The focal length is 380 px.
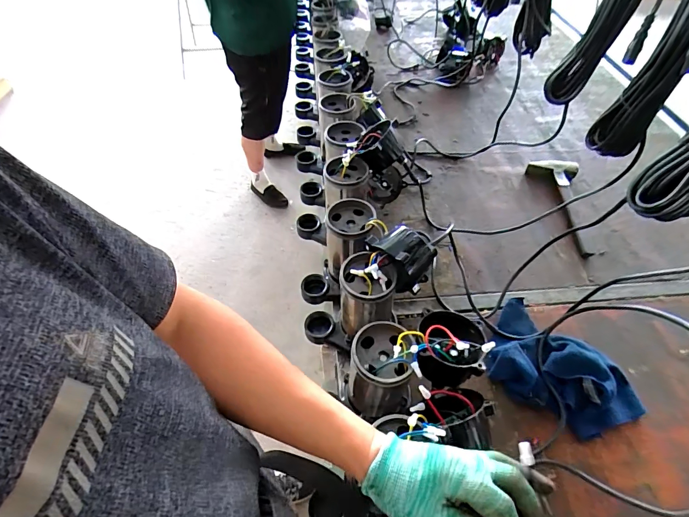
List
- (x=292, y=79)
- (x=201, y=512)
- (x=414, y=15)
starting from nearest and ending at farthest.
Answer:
1. (x=201, y=512)
2. (x=414, y=15)
3. (x=292, y=79)

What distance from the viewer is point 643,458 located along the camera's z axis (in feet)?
1.987

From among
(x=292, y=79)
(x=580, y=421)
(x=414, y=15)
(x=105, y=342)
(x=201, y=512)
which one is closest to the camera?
(x=105, y=342)

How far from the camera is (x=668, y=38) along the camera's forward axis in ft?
1.534

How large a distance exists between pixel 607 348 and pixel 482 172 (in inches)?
20.80

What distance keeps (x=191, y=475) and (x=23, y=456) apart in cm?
12.2

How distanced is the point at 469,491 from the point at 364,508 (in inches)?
10.03

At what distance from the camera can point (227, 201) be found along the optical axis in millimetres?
1969

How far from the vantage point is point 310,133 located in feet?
3.456

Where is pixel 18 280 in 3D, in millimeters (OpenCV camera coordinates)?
(-184, 13, 215)

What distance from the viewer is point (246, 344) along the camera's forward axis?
38.4 cm

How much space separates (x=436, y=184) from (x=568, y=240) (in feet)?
1.152

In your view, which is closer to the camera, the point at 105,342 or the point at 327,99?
the point at 105,342

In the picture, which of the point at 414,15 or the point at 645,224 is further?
the point at 414,15

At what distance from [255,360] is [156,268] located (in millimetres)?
130

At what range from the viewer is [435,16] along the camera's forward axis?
170.7 centimetres

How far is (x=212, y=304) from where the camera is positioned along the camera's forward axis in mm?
394

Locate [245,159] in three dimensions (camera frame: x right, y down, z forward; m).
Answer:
(-0.512, -0.512, 1.967)

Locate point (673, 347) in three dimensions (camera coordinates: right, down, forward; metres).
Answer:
(0.623, 0.168, 0.719)

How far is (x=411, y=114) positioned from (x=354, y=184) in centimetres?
57.3

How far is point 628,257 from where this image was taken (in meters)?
0.836

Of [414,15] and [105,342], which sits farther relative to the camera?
[414,15]

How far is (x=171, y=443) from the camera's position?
26.6 centimetres
